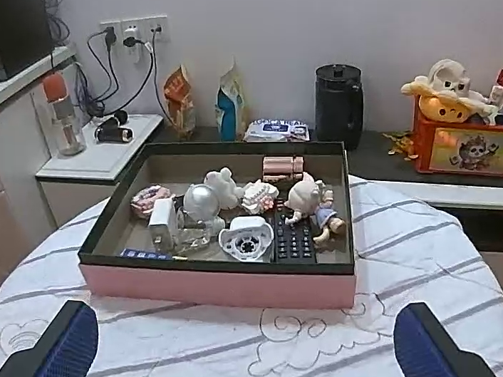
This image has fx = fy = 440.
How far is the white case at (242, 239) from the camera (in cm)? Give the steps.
True size ≈ 5.7 cm
Edge pixels: (217, 239), (273, 239)
Size in pixels = 273 − 217 = 56 px
Depth = focal length × true size / size in pixels = 440 × 5.7 / 56 = 44.8 cm
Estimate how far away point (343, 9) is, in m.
1.177
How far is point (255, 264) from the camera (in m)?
0.402
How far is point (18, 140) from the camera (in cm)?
118.2
